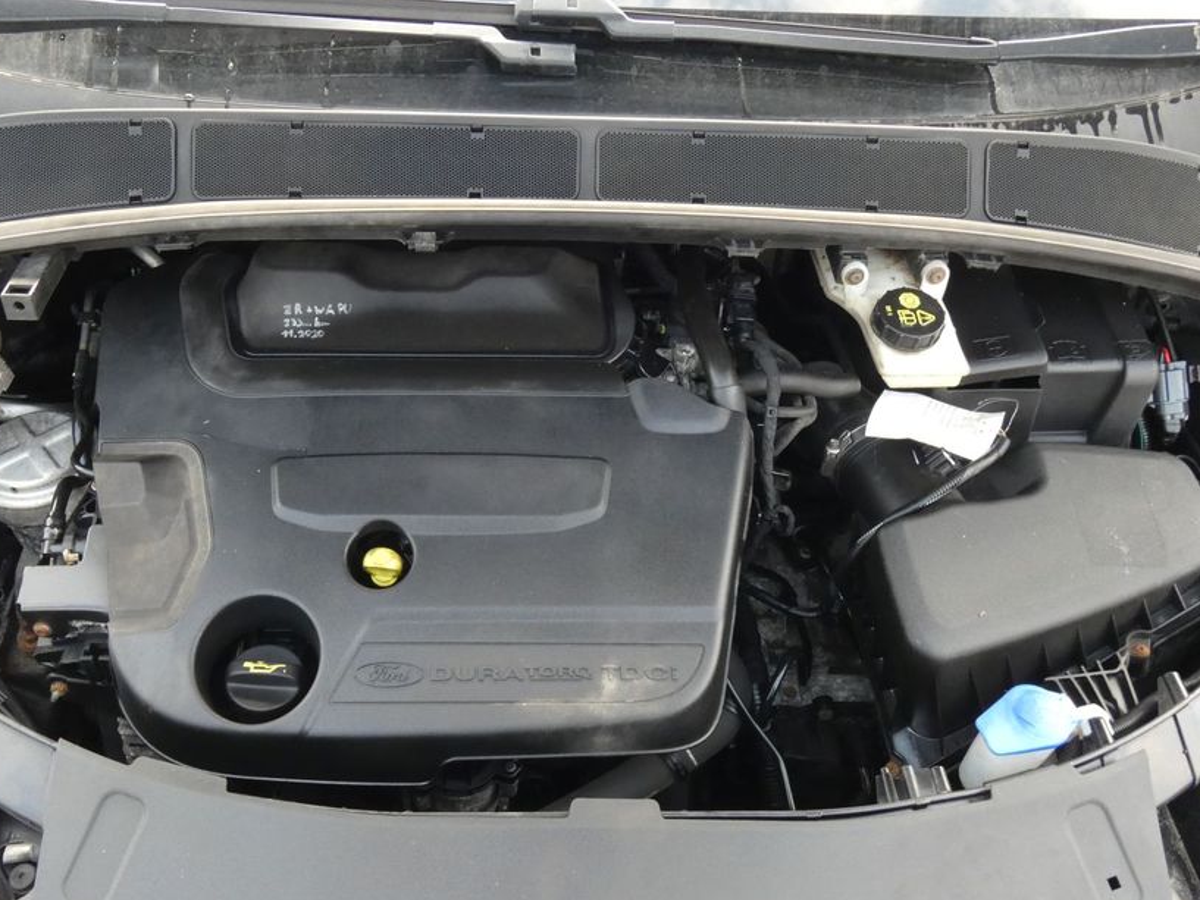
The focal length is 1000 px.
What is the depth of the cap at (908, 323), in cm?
88.0
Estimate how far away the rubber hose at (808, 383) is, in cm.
98.0
